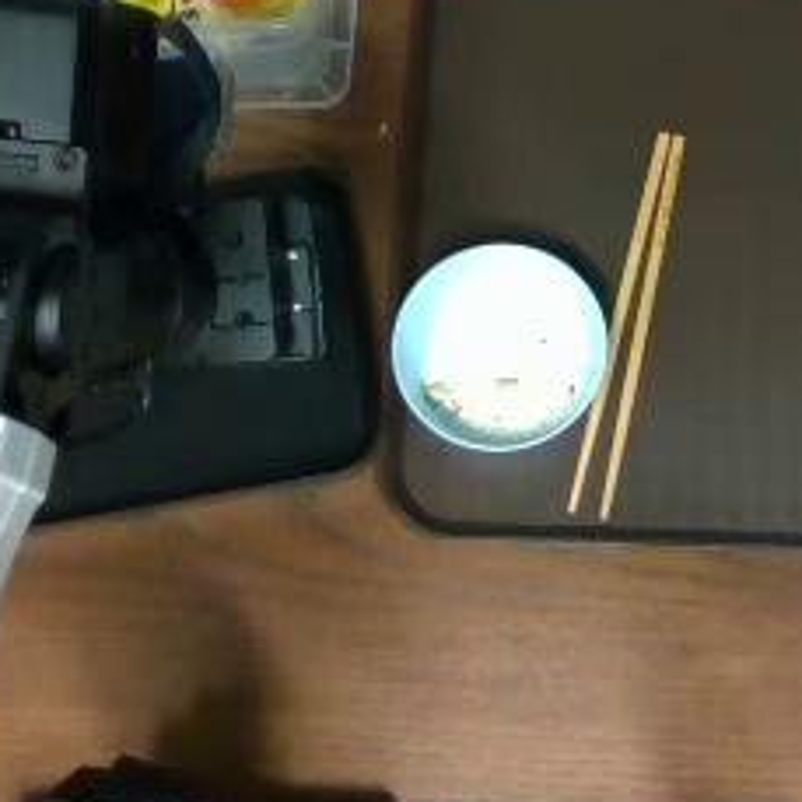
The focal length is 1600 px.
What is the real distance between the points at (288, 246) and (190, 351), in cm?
5.7
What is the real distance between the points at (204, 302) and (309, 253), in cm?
4.8
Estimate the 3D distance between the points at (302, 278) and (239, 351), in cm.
3.9
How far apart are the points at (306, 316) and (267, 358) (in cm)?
2.7
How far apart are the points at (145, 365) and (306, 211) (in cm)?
8.7
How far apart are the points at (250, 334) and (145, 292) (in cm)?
6.8
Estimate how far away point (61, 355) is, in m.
0.459
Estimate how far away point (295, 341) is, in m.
0.636
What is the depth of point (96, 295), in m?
0.483
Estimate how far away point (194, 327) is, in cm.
61.2
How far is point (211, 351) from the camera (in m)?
0.620
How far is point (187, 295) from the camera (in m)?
0.593
